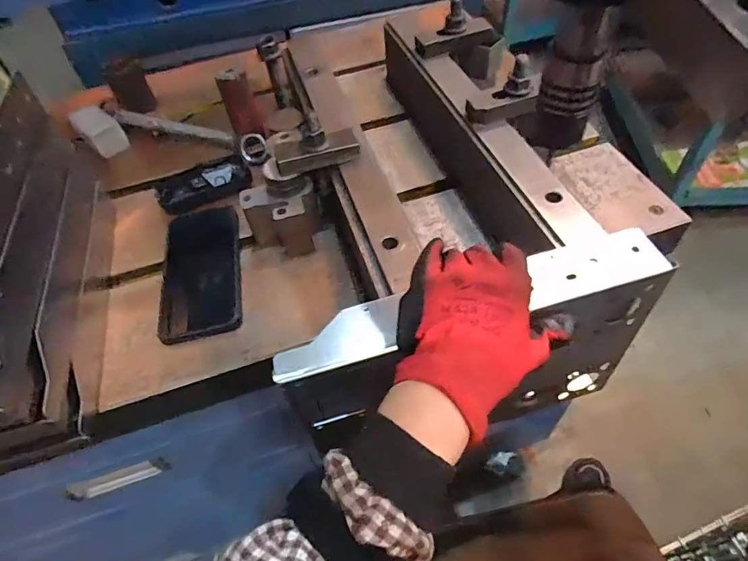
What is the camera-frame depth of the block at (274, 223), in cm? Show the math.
Opposite edges: (243, 212), (320, 212)
Physical span parallel to the image plane ≈ 8.1 cm
Span in pixels = 320 - 243 = 77 px
Focal length ≈ 460 px
Depth = focal length · physical span / span in pixels = 460 · 8.1 / 77 = 48.4 cm
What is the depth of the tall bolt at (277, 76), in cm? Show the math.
Opposite edges: (264, 36), (291, 107)
Physical span parallel to the image plane ≈ 8.8 cm
Span in pixels = √((291 - 264)² + (107 - 36)²) = 76 px
Depth = focal length · physical span / span in pixels = 460 · 8.8 / 76 = 53.3 cm
